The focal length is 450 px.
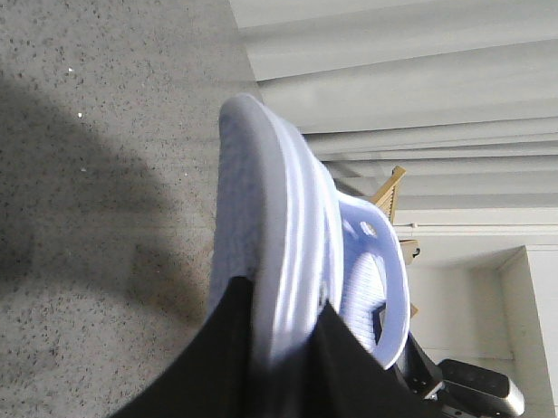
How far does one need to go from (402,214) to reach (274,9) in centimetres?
88.2

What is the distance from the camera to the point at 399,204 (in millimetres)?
1299

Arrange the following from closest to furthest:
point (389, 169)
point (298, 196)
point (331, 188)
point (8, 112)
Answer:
1. point (298, 196)
2. point (331, 188)
3. point (8, 112)
4. point (389, 169)

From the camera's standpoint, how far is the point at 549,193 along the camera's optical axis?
3.843 ft

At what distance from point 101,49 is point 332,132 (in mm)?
711

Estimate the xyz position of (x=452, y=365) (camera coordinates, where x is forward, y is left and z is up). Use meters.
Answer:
(0.415, -0.157, -0.141)

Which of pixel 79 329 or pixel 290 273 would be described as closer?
pixel 290 273

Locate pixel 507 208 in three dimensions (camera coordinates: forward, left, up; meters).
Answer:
(1.259, -0.637, 0.002)

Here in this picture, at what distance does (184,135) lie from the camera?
455 mm

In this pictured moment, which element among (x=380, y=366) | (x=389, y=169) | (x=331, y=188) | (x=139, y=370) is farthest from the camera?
(x=389, y=169)

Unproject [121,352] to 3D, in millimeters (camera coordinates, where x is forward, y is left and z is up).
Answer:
(337, 116, -106)

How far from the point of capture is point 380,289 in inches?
10.92

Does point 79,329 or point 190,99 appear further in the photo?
point 190,99

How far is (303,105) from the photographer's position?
0.855 meters

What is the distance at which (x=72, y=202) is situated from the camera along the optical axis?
0.278m

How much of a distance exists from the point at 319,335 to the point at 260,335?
1.3 cm

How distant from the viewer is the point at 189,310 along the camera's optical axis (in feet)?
1.557

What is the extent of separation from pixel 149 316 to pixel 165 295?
1.38 inches

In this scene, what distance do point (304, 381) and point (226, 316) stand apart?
2.1 centimetres

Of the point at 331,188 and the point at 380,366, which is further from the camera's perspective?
the point at 331,188

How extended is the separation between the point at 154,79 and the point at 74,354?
0.229 meters

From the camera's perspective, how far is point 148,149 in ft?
1.236

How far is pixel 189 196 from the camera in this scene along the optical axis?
1.541 feet
